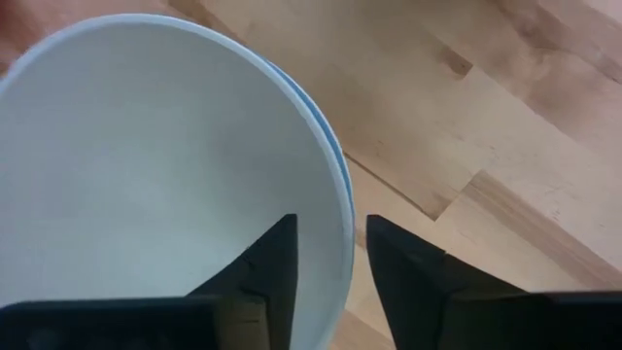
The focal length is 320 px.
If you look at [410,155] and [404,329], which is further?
[410,155]

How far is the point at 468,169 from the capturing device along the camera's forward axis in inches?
7.67

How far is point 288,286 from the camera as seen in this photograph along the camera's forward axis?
0.258ft

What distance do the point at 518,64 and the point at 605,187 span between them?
0.091 m

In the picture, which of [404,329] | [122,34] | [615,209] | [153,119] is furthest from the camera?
[615,209]

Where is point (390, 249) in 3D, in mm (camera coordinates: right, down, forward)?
(22, 20, 85)

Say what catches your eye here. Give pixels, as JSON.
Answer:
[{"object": "white bowl", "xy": [146, 166]}, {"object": "blue bowl", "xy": [333, 146]}]

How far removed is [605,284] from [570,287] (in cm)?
1.9

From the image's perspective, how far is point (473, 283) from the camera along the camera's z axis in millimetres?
64

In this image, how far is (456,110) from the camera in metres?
0.189

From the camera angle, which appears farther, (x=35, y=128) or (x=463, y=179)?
(x=463, y=179)

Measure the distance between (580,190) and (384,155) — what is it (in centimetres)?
11.9

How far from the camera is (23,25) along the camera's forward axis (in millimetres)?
213

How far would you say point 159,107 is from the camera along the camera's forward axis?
126mm

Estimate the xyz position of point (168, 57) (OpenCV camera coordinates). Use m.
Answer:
(-0.050, -0.041, 0.112)

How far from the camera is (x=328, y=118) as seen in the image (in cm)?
19.9

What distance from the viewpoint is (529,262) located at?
0.201 metres

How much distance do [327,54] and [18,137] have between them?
15.3cm
